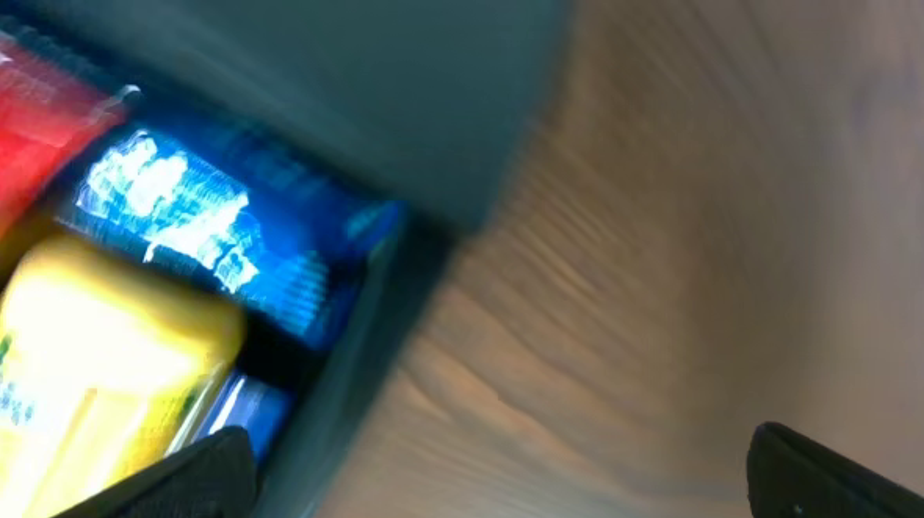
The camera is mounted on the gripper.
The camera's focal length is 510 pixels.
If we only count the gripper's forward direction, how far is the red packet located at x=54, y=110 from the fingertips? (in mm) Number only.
36
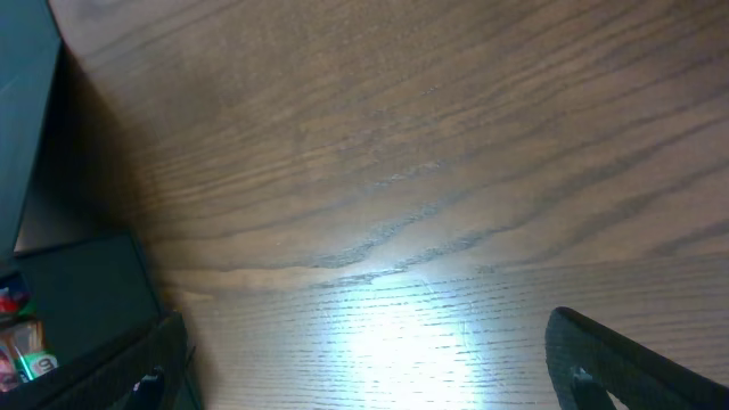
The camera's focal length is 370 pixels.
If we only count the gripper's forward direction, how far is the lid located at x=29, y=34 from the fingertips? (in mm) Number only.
277
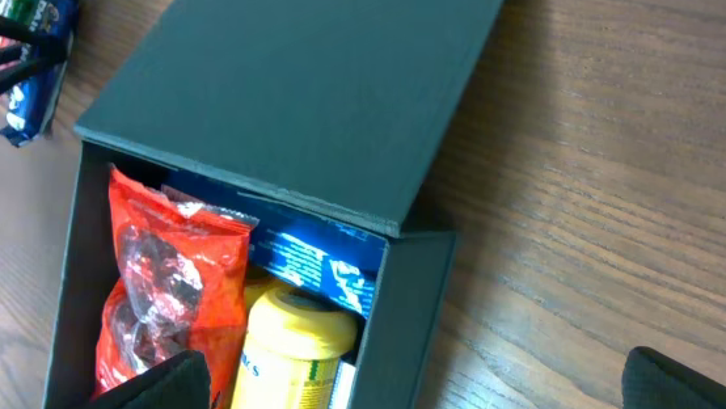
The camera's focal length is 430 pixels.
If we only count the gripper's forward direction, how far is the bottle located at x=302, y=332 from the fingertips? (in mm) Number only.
96
